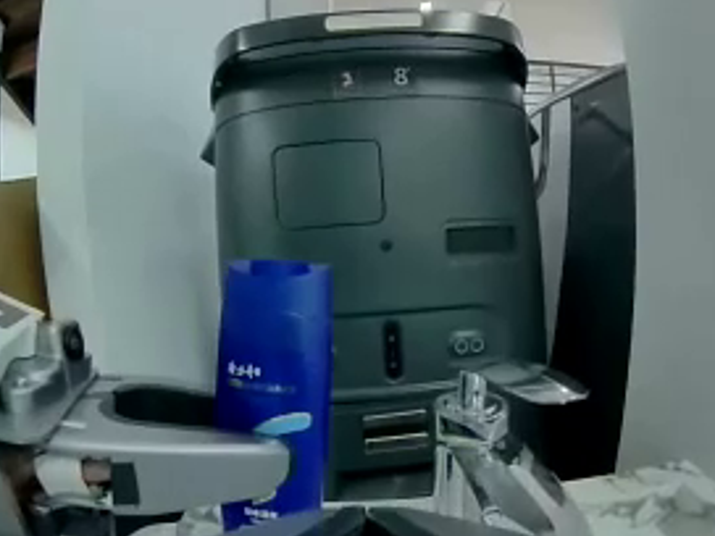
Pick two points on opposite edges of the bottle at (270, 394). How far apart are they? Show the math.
Physical size ≈ 5.2 cm
Endpoints: (216, 394), (329, 394)
Size in pixels = 329 - 216 = 113 px
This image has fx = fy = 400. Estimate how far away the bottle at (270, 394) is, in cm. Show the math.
Depth = focal length × physical size / size in pixels = 400 × 5.2 / 113 = 18.4 cm
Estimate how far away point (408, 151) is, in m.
0.547
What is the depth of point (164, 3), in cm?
62.8
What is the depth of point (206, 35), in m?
0.847
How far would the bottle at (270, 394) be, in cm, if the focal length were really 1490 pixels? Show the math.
Depth = focal length × physical size / size in pixels = 1490 × 5.2 / 113 = 68.6 cm
